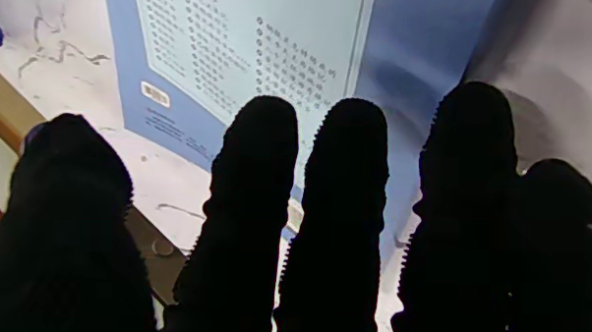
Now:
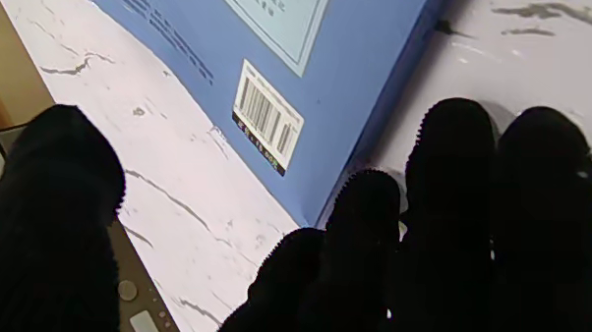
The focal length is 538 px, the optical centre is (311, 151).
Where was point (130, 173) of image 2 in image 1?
[161, 205]
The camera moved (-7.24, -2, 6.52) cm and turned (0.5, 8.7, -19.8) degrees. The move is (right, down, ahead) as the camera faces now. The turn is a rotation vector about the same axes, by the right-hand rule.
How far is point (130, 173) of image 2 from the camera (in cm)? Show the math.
Match in image 1: (161, 205)
Lens distortion: small
Corrected for the turn = (161, 205) rotated by (-0.5, -8.7, 19.8) degrees = (59, 141)
Shift in x = 59 - 130 = -71 px
Pixels from centre = 59 - 311 = -252 px
Depth = (focal length * move right - pixels from centre * move ahead) / shift = (538 * (-7.24) - (-252) * 6.52) / (-71) = (-3895.12 - (-1643.04)) / (-71) = -2252.08 / (-71) = 31.7 cm
